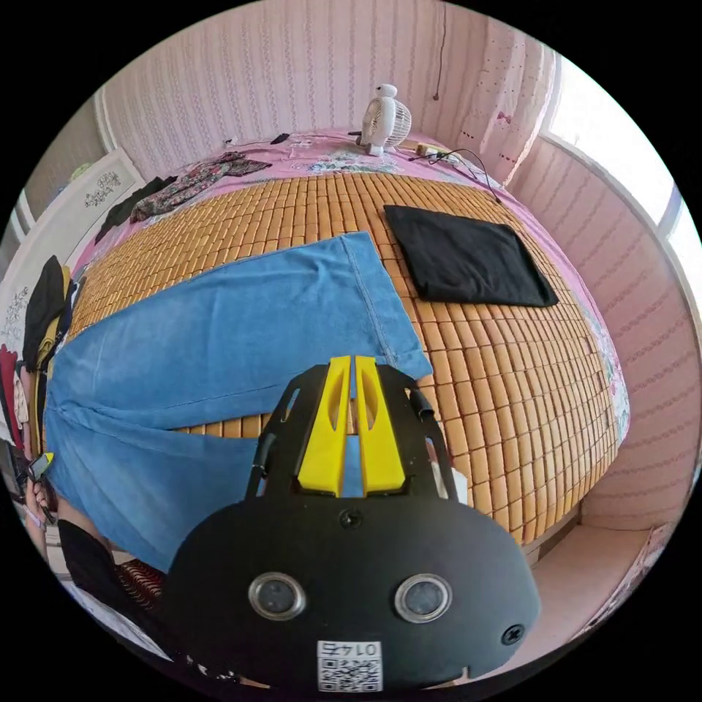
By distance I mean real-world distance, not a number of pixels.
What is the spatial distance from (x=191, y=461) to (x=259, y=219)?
42.7 centimetres

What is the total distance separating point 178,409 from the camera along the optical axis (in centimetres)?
18.8

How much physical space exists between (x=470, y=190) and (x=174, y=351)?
81.2 cm

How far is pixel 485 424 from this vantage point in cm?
19.5

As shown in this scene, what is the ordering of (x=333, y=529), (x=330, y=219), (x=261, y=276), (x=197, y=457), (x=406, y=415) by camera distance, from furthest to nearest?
(x=330, y=219)
(x=261, y=276)
(x=197, y=457)
(x=406, y=415)
(x=333, y=529)

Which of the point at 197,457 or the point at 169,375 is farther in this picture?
the point at 169,375

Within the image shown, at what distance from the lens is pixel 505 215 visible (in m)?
0.393

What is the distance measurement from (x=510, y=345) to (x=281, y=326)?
11.80 inches

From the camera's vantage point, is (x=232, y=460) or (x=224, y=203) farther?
(x=224, y=203)

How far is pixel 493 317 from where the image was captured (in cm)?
24.9

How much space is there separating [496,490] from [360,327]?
0.808 ft

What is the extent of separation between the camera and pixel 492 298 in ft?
0.820

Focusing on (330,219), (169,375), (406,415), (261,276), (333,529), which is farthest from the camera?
(330,219)

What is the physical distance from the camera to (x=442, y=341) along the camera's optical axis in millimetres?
232

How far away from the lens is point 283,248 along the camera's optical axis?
29.6 centimetres

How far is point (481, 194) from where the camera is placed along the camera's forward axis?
1.427 ft

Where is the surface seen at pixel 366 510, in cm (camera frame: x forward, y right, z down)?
(4.5, 0.4, 4.0)

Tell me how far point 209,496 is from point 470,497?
0.895 feet

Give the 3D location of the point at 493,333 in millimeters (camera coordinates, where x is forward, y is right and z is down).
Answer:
(238, 190, -33)

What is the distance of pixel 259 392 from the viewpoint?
200mm

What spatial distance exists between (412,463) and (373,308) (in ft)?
0.667

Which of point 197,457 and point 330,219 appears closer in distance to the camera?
point 197,457

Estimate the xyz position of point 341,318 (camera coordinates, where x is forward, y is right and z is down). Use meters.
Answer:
(0.236, -0.012, -0.046)
